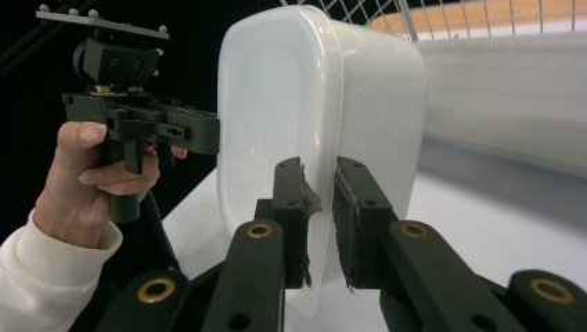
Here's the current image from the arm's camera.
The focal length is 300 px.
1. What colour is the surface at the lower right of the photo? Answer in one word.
White
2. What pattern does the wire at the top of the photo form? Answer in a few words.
A criss-cross grid
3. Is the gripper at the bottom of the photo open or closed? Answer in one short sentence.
The gripper is partly open, with a narrow gap between its fingertips.
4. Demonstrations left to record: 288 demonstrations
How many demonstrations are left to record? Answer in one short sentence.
There are 288 demonstrations left to record.
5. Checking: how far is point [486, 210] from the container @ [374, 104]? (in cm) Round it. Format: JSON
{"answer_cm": 19}
